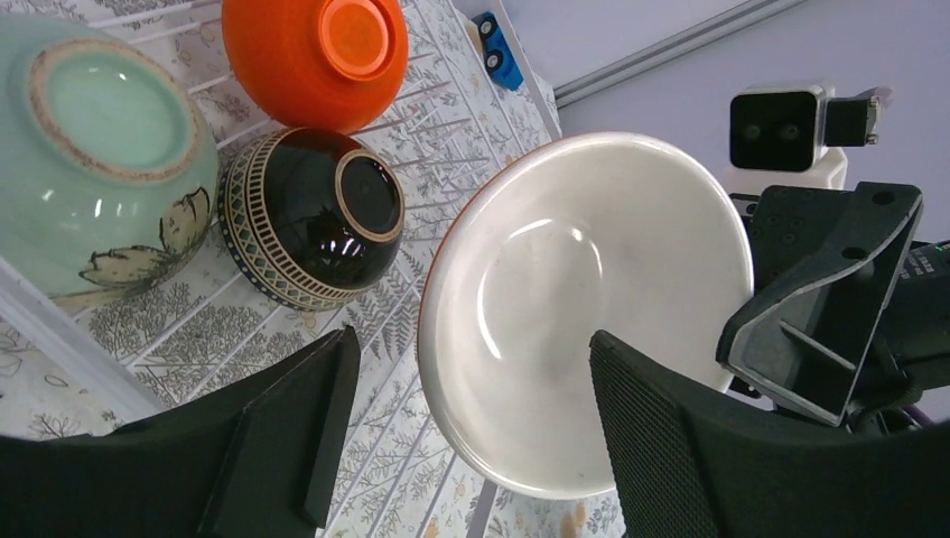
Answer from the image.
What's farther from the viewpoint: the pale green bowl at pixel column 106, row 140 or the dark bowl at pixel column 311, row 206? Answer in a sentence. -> Between the pale green bowl at pixel column 106, row 140 and the dark bowl at pixel column 311, row 206, the more distant from the lens is the dark bowl.
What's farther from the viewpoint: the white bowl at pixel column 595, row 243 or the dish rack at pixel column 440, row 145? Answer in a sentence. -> Between the white bowl at pixel column 595, row 243 and the dish rack at pixel column 440, row 145, the more distant from the lens is the dish rack.
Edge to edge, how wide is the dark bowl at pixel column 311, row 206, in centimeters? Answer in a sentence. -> The span of the dark bowl at pixel column 311, row 206 from edge to edge is 10.1 centimeters.
